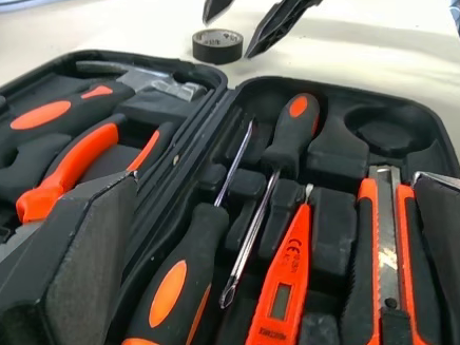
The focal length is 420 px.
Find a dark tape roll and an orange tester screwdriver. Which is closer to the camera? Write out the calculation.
Dark tape roll: pixel (214, 46), depth ~ 39.2 cm
Orange tester screwdriver: pixel (272, 332), depth ~ 15.2 cm
Depths: 15.2 < 39.2
Closer to the camera: orange tester screwdriver
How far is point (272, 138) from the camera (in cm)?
27.4
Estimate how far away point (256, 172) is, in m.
0.248
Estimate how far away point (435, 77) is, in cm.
40.0
